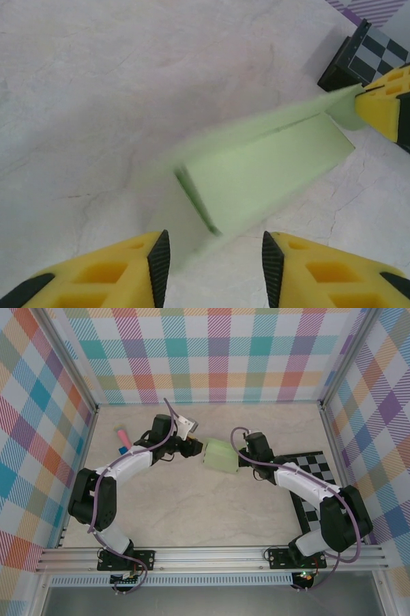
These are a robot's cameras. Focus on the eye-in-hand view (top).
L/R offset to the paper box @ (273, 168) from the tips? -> 1.5 in to the right
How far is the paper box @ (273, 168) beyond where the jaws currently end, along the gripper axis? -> 3.1 in
